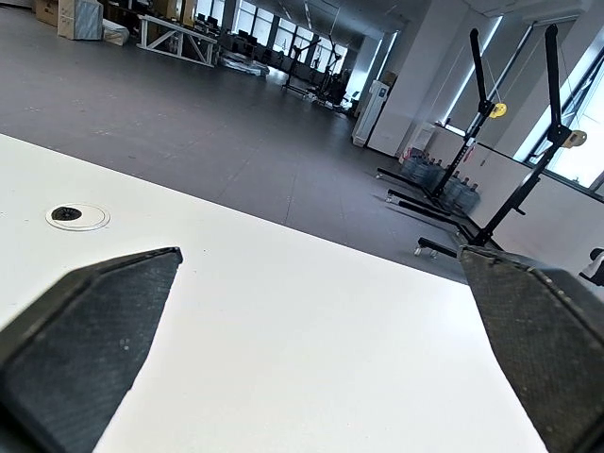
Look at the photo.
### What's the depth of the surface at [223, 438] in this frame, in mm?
212 millimetres

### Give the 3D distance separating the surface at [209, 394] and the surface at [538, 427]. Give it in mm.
233 millimetres

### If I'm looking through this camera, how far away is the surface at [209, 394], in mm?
233 millimetres

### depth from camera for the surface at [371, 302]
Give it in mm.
413 millimetres

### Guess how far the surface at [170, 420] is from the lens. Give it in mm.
209 millimetres

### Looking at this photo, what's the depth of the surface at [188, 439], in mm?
204 millimetres

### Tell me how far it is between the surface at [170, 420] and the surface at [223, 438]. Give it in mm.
41 millimetres

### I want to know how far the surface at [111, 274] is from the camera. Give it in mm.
65 millimetres

